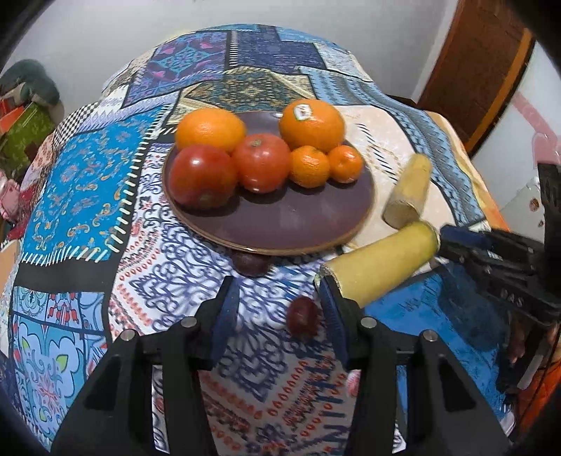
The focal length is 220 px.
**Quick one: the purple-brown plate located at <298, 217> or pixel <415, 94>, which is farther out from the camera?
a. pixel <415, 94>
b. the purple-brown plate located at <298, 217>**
a

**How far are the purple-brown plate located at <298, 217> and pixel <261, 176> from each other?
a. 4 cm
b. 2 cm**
a

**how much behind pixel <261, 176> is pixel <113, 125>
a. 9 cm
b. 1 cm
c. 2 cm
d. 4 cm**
a

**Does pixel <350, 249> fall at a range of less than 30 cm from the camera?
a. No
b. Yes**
b

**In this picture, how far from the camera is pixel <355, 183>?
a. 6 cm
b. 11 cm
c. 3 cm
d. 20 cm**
d

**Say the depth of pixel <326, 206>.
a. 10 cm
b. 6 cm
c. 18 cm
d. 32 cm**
c

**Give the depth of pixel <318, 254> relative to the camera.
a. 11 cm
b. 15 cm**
b

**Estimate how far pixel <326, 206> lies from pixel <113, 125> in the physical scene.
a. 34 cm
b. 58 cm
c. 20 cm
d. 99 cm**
a

